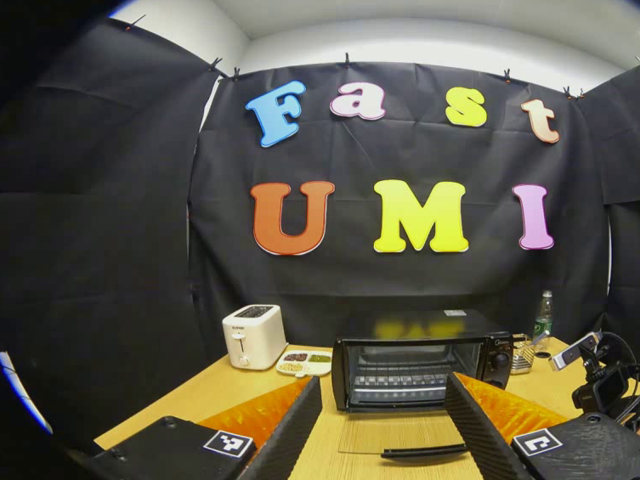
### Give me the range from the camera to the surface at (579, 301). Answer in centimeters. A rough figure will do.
around 65 cm

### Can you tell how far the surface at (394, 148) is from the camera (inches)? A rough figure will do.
around 36 in

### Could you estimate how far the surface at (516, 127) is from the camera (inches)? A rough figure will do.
around 32 in

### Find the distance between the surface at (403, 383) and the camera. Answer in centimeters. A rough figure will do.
around 43 cm

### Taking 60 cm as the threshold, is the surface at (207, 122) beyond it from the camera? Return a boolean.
true

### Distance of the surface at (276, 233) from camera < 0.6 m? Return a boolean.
false

